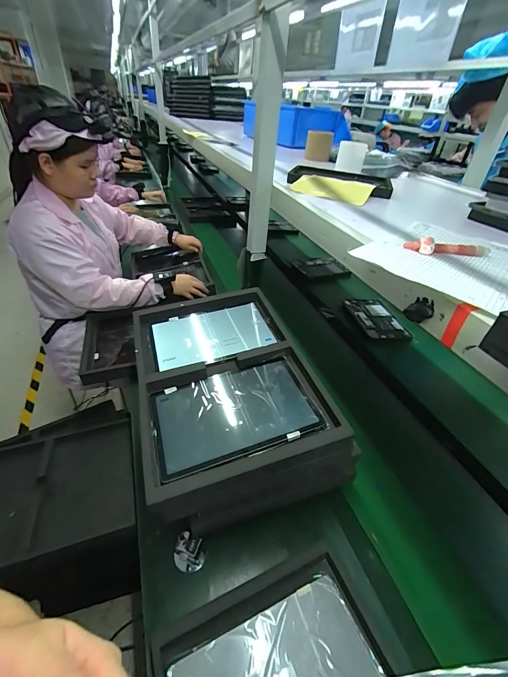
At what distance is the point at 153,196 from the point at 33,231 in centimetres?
132.1

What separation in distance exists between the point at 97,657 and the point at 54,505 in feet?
2.183

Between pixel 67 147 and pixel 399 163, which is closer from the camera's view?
pixel 67 147

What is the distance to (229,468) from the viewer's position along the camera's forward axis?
1.370ft

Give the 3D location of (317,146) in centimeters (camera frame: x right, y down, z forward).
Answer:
(24.2, -72.8, 117.3)

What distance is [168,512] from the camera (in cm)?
41.3

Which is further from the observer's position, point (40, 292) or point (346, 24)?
point (346, 24)

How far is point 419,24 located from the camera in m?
1.228

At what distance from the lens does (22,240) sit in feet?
3.049

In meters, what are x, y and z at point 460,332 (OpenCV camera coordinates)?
(0.223, -0.006, 0.335)

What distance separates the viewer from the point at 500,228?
62.3 centimetres

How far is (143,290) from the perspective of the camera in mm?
1028

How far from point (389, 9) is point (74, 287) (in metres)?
1.769

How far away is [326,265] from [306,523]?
123.3 cm

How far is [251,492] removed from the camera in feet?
1.461

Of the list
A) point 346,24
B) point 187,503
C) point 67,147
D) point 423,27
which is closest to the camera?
point 187,503

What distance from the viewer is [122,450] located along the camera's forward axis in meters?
0.790

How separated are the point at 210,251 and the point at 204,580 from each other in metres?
1.436

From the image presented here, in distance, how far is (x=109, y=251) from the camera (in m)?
1.137

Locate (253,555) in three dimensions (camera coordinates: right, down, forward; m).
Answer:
(0.000, 0.392, 0.559)

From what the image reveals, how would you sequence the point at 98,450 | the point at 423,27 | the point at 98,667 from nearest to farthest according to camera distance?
the point at 98,667 → the point at 98,450 → the point at 423,27

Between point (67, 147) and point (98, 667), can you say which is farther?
point (67, 147)

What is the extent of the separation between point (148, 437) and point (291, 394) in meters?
0.237
